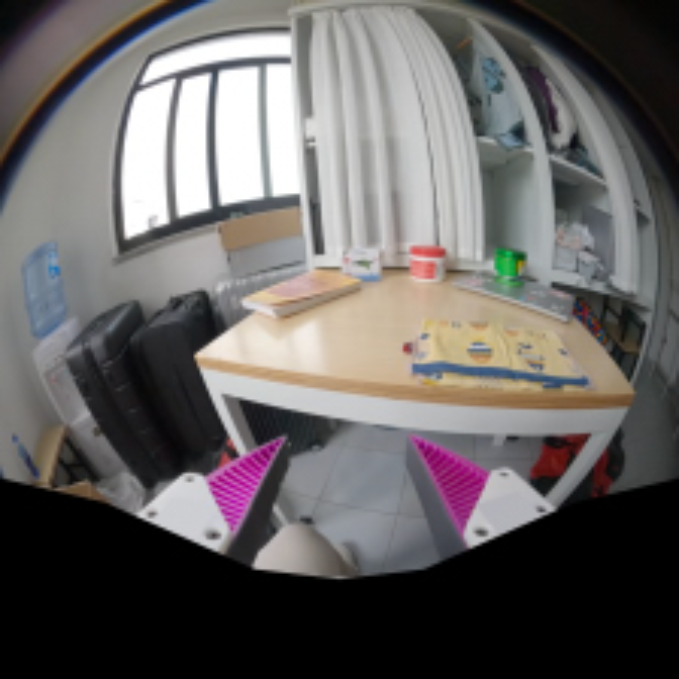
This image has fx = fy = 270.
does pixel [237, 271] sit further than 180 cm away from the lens No.
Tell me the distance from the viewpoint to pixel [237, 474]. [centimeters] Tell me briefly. The distance from the camera to pixel [237, 474] is 10.4 cm.
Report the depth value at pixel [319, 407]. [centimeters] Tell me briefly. The z-distance from the camera to pixel [319, 407] is 34.7 cm.
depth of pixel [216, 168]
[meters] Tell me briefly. Pixel [216, 168] is at a depth of 1.041 m.
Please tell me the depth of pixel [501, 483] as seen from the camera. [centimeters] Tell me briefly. From the lens, pixel [501, 483] is about 8.1 cm away.
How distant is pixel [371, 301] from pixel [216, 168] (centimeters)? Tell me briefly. A string stretched from pixel [216, 168] to pixel [371, 301] would measure 117.0 cm.
